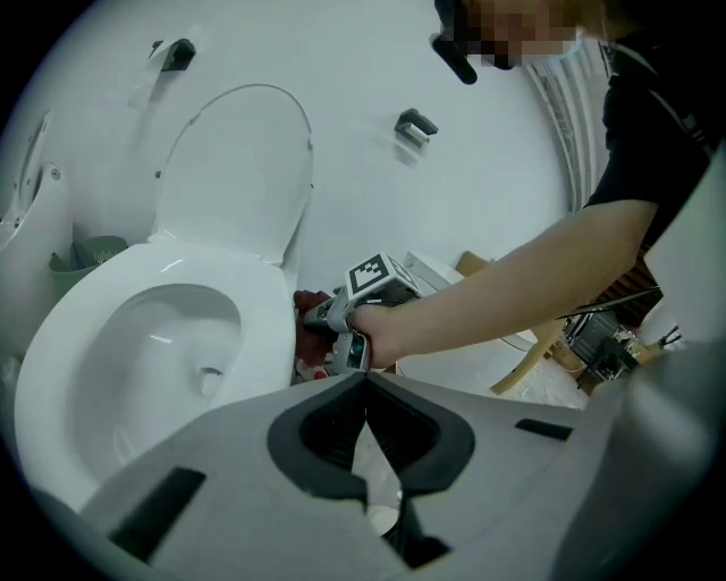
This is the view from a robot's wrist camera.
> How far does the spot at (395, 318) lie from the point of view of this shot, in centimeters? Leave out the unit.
17.9
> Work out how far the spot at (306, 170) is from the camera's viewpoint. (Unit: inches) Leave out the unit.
13.4
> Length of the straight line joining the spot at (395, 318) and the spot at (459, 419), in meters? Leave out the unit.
0.127
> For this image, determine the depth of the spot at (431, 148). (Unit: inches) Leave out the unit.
28.4
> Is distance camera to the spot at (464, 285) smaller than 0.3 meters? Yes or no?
Yes.
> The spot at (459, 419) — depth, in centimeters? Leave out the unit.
5.3
